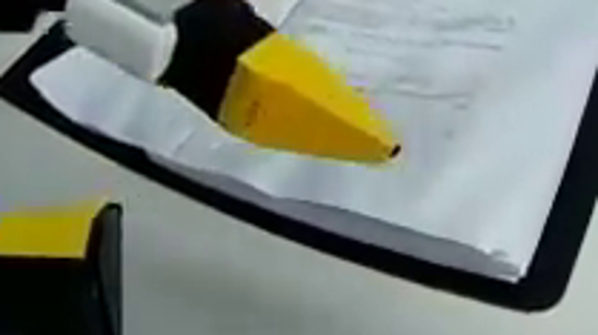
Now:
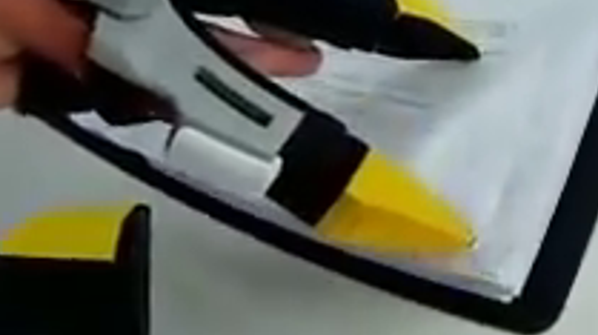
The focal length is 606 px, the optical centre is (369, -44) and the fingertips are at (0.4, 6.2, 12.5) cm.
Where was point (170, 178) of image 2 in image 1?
[138, 151]
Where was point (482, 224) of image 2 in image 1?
[484, 207]
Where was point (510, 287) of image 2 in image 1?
[516, 269]
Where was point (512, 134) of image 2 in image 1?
[509, 125]
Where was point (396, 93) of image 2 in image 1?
[401, 84]
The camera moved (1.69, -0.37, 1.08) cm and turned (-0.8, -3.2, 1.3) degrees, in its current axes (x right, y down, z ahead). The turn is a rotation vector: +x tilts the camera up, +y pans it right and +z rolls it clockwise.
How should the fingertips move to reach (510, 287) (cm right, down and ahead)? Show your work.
Match in image 1: (516, 269)
Lens distortion: large, but it has little effect on this depth
With the camera's turn undone = (516, 269) rotated by (0.8, 3.2, -1.3) degrees = (558, 259)
Shift in x = 558 − 510 = 48 px
Pixels from centre = 558 − 369 = 189 px
Depth = (focal length × move right − pixels from centre × move ahead) ÷ shift = (606 × 1.69 − 189 × 1.08) ÷ 48 = (1024.14 − 204.12) ÷ 48 = 820.02 ÷ 48 = 17.1 cm
Right of the camera ≈ 4.5 cm
Down from the camera ≈ 10.8 cm
From the fingertips = (right, down, depth) − fingertips = (4.5, 10.8, 17.1) − (0.4, 6.2, 12.5) = (4.1, 4.6, 4.6) cm
Would closing now pinch that exact spot? no
